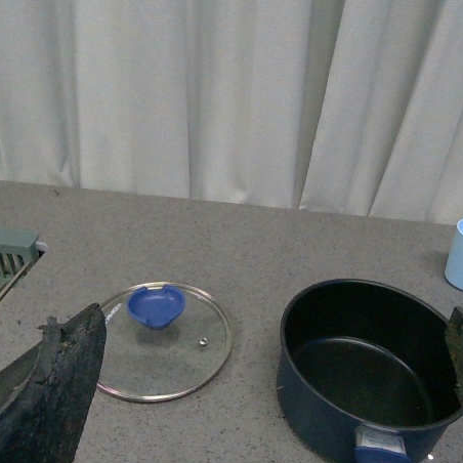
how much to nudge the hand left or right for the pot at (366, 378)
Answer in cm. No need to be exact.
13cm right
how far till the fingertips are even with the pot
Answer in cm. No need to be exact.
22cm
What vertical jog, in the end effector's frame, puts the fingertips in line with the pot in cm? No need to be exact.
27cm down
